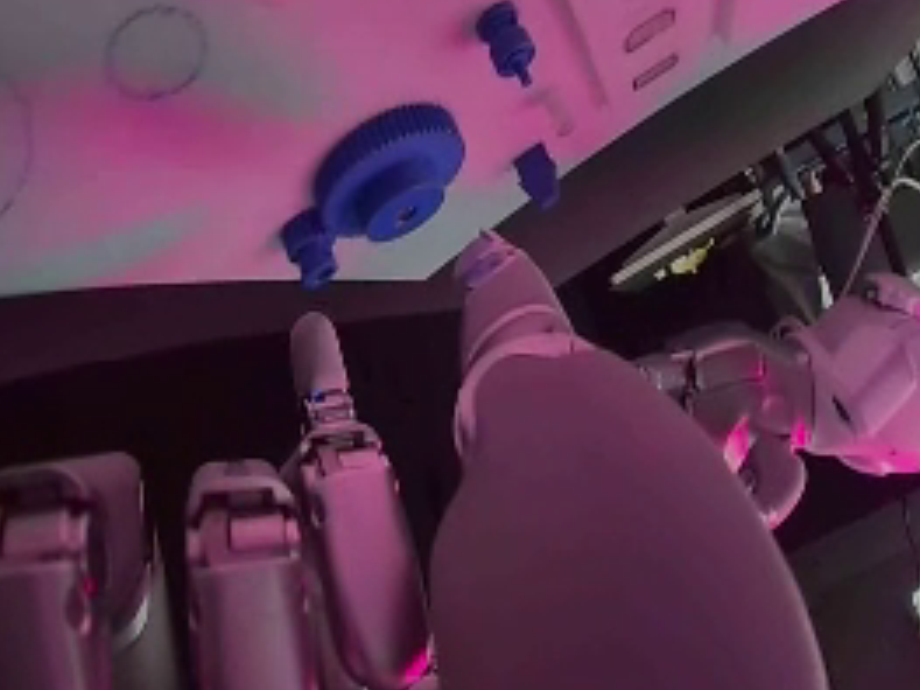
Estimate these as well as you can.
The round blue toothed gear at pixel [383, 180] has a width of 56mm.
In this image, the depth of the round blue toothed gear at pixel [383, 180] is roughly 161mm.
